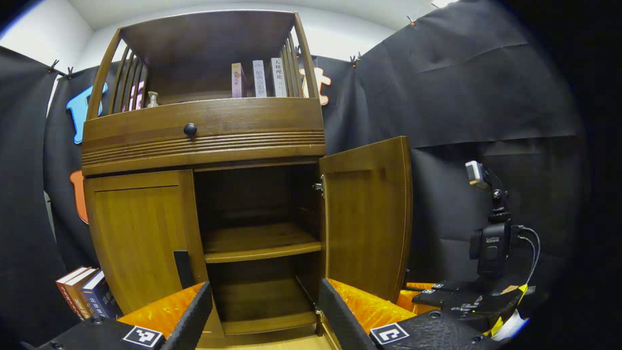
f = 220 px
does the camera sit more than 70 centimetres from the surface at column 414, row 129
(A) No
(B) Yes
(B)

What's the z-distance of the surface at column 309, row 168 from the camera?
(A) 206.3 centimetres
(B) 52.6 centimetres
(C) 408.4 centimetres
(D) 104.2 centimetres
(B)

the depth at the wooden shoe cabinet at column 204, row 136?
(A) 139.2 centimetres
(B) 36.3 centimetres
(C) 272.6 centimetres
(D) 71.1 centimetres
(B)

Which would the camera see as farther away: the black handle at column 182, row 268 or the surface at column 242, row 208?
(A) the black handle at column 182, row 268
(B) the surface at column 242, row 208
(B)

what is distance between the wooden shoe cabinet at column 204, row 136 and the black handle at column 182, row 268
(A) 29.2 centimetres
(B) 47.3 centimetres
(A)

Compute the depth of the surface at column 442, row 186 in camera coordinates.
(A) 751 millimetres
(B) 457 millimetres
(A)

